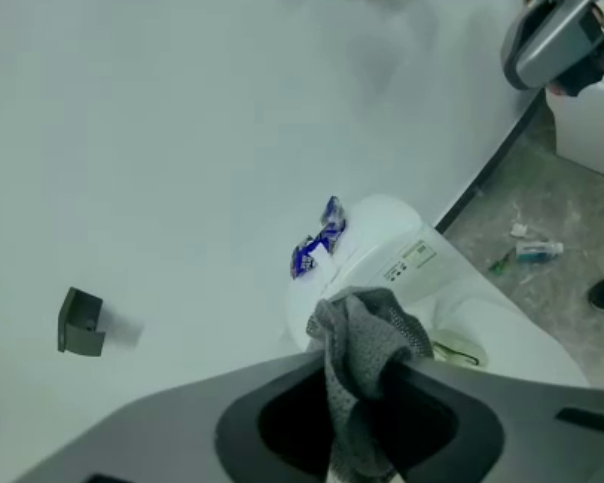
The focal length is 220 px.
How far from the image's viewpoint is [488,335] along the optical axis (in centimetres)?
31.4

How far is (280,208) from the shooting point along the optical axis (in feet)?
1.980

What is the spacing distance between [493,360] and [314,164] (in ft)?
1.947

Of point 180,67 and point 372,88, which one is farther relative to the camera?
point 372,88

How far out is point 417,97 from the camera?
0.531m

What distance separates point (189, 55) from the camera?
1.188 ft

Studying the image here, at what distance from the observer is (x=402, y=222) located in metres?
0.377

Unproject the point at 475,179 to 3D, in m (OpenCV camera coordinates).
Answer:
(0.750, -0.284, 0.783)

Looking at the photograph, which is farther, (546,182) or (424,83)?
(546,182)

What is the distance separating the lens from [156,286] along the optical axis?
601 mm

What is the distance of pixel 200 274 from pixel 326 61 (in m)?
0.633

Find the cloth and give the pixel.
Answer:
(365, 342)

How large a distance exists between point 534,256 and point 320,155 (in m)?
0.827

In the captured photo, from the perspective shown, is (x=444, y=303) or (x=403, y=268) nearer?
(x=403, y=268)

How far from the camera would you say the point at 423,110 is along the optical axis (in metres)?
0.559

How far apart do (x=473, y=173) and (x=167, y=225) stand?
1.111m

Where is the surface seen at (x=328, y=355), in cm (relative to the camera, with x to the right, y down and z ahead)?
(1.0, 5.2, 9.5)

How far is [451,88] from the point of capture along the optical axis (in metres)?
0.536
